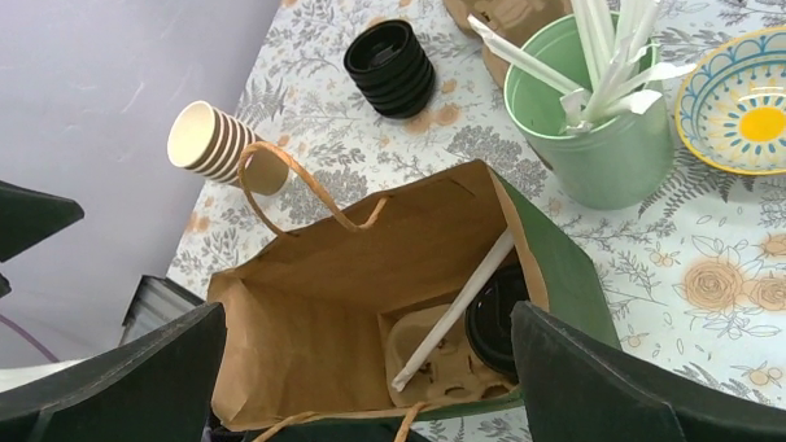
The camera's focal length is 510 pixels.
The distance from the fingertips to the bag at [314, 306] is 294 millimetres.
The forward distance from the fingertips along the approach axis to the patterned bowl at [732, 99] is 299 millimetres.
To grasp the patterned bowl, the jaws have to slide right.
